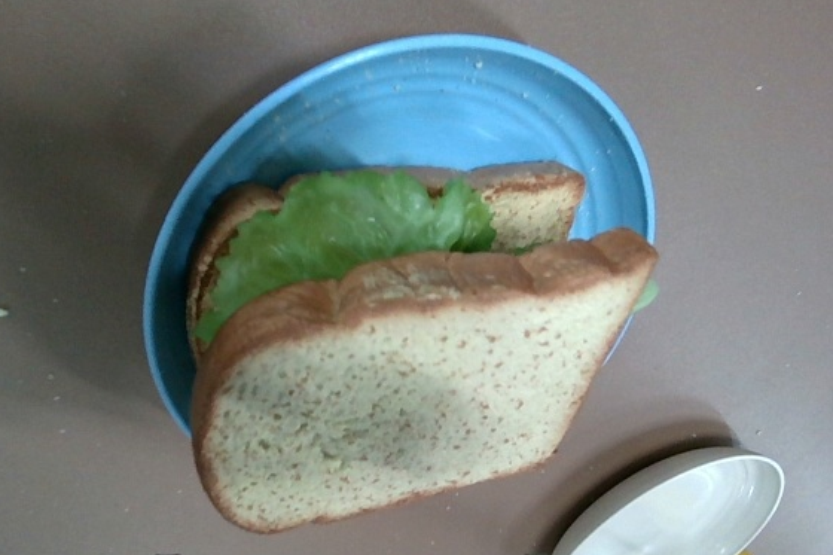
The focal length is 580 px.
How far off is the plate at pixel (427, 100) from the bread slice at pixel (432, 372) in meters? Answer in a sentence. That's roughly 0.091 meters.
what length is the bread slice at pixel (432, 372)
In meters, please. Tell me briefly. 0.132 meters or so.
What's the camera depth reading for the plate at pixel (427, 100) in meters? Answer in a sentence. It's roughly 0.188 meters from the lens.
